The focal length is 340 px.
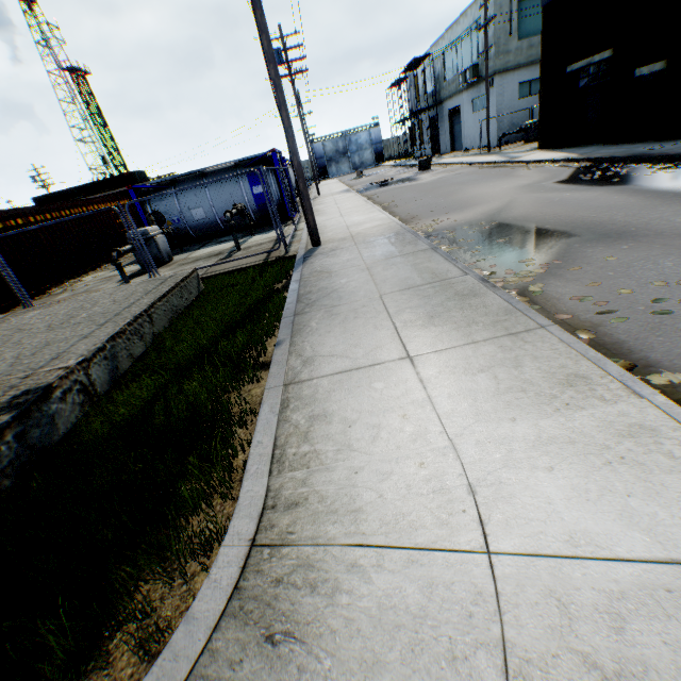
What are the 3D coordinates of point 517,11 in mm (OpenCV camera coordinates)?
(12292, -22850, 23625)

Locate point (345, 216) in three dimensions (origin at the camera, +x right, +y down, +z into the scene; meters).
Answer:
(0.18, -4.77, 13.09)

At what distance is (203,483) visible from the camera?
2592mm

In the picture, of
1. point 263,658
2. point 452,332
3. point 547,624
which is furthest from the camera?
point 452,332

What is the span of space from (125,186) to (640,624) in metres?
32.5

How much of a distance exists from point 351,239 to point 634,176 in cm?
772

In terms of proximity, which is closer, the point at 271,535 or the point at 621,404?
the point at 271,535

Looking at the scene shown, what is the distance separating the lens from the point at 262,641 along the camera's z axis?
1602mm

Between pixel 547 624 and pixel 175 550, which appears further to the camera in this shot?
pixel 175 550

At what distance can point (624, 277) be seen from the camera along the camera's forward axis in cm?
433

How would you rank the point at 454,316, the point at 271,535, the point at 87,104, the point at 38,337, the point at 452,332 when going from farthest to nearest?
the point at 87,104 > the point at 38,337 > the point at 454,316 > the point at 452,332 > the point at 271,535

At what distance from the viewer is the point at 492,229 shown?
7645mm

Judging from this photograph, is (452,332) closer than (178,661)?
No

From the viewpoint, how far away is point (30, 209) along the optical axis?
12891mm

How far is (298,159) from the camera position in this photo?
8.34 meters

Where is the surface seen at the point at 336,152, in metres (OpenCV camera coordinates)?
(-0.63, -31.63, 57.34)

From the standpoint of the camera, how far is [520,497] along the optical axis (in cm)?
193

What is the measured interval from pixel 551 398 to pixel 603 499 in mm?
842

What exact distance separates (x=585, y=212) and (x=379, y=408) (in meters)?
7.26

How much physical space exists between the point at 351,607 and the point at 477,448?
1214mm

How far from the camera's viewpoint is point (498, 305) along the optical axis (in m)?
3.98

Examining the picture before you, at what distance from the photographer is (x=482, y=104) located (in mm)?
28297

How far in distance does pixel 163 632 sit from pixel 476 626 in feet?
5.32
